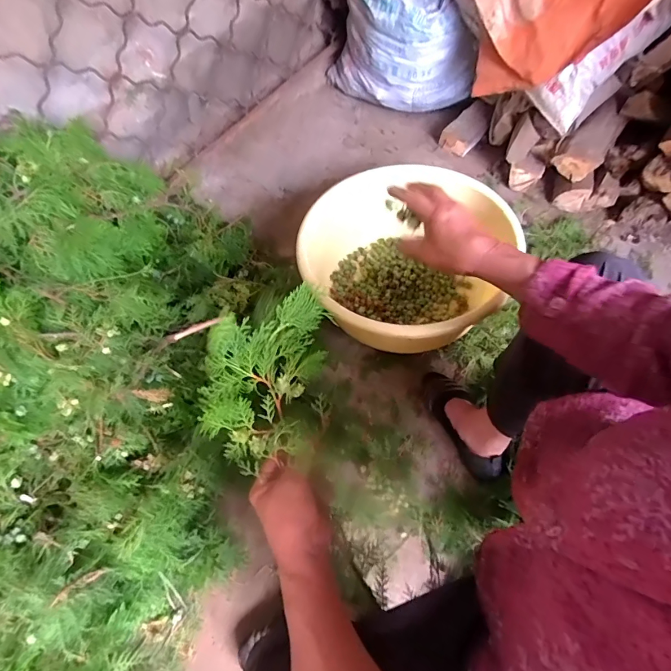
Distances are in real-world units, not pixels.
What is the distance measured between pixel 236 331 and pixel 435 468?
559mm

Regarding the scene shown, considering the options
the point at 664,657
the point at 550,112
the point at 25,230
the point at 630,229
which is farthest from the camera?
the point at 630,229

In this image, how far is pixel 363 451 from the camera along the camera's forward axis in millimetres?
782

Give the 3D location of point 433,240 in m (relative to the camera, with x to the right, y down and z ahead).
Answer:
(0.104, -0.101, 0.438)

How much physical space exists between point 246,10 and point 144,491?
3.939 ft

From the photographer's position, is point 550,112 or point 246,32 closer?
point 550,112

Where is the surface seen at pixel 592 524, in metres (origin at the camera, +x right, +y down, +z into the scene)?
(0.180, 0.132, 0.288)

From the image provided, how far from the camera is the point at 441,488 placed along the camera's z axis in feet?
2.504

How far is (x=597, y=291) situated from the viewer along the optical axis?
0.375m

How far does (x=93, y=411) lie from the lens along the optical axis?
2.279 ft

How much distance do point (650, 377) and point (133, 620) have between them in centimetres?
78.1

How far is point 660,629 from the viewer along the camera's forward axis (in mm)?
209

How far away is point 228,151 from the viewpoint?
1.299m

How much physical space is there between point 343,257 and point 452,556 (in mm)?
712

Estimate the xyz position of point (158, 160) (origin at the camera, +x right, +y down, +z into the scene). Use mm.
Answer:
(-521, -516, 1212)

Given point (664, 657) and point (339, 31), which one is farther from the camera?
point (339, 31)

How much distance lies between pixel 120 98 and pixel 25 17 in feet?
0.779

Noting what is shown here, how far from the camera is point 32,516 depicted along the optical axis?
62.6cm

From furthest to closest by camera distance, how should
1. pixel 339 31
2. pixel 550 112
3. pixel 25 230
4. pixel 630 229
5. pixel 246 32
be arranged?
pixel 339 31, pixel 246 32, pixel 630 229, pixel 550 112, pixel 25 230

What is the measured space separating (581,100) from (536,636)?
3.322ft

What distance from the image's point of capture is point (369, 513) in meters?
0.757

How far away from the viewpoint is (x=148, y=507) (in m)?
0.673

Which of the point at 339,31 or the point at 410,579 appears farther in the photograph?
the point at 339,31
